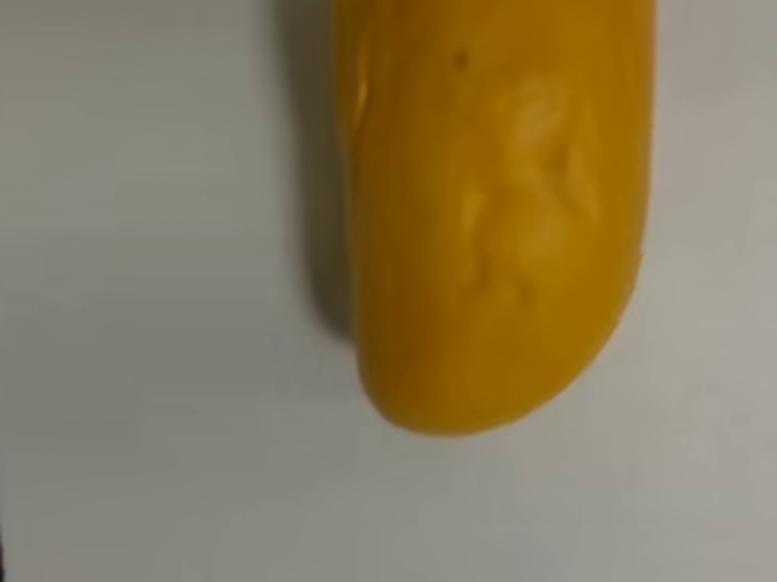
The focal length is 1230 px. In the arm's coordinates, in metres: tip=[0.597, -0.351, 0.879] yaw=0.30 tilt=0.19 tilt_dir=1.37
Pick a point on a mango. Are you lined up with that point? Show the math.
Mango: pixel (499, 111)
Spot straight below the gripper: (361, 258)
Gap right in the image ≈ 0.023 m
Gap up in the image ≈ 0.028 m
Image right, in the arm's axes = (cos(yaw), sin(yaw)) = (cos(0.30), sin(0.30)) = (0.955, 0.296)
Image up, in the arm's axes = (-sin(yaw), cos(yaw)) = (-0.296, 0.955)
Move = gap right · image right + gap up · image up = 0.023 · (0.955, 0.296) + 0.028 · (-0.296, 0.955) = (0.014, 0.034) m
Target = tip + move = (0.597, -0.351) + (0.014, 0.034) = (0.611, -0.317) m
Distance to move = √(0.014² + 0.034²) = 0.037 m
Lined up (within 0.02 m)? 0.037 ≥ 0.02, so no
